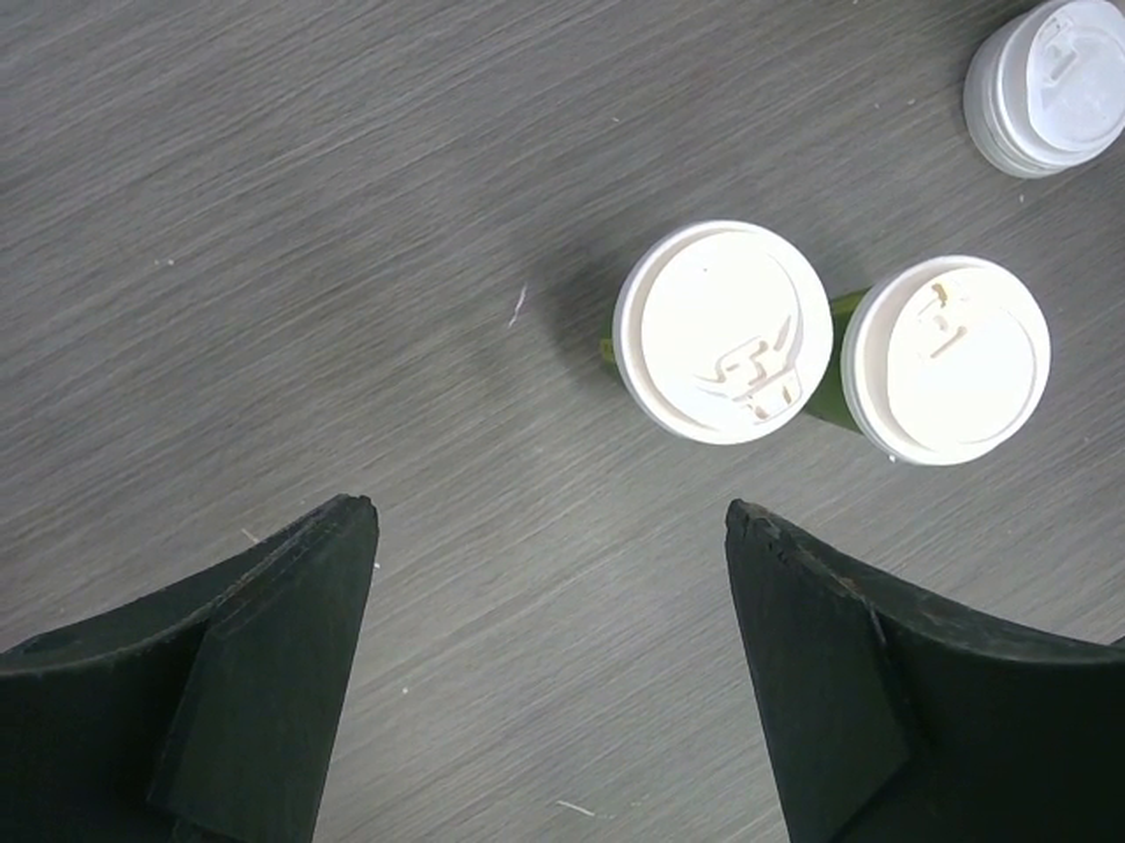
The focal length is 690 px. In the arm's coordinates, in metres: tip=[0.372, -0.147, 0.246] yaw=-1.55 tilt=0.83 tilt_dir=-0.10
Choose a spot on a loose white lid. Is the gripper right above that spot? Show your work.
Loose white lid: pixel (1050, 83)
Spot straight below the gripper: (497, 436)
Offset right in the image ~ 0.296 m
Offset up in the image ~ 0.191 m
Image right, in the arm's axes = (cos(yaw), sin(yaw)) = (cos(-1.55), sin(-1.55)) = (0.021, -1.000)
Image up, in the arm's axes = (-sin(yaw), cos(yaw)) = (1.000, 0.021)
Move = offset right * image right + offset up * image up = 0.296 * (0.021, -1.000) + 0.191 * (1.000, 0.021) = (0.197, -0.292) m
Target = tip + move = (0.372, -0.147) + (0.197, -0.292) = (0.569, -0.439) m
Distance to move = sqrt(0.197**2 + (-0.292)**2) = 0.352 m
Lined up (within 0.02 m)? 0.352 >= 0.02, so no
